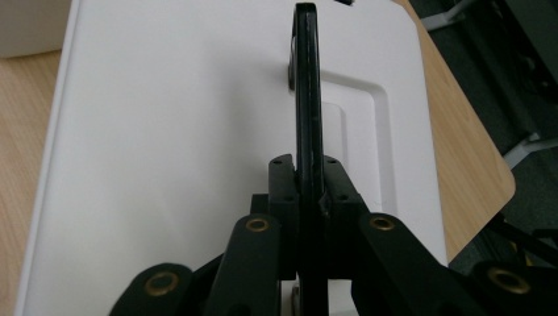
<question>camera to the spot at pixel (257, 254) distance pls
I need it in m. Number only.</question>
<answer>0.062</answer>
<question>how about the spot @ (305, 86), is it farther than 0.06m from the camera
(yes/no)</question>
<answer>Yes</answer>
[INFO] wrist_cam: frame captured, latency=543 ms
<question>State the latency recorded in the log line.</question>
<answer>543 ms</answer>
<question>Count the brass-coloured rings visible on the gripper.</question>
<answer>Four rings</answer>
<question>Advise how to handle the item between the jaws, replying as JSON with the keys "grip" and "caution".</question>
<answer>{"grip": "hold it firmly but gently by its flat sides", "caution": "avoid squeezing too hard or dropping it, as it is slim and may be fragile"}</answer>
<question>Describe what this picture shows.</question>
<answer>A black gripper holds a slim, dark object edge-on above a white plastic panel on a light wooden table.</answer>
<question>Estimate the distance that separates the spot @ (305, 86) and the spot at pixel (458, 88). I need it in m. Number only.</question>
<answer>0.367</answer>
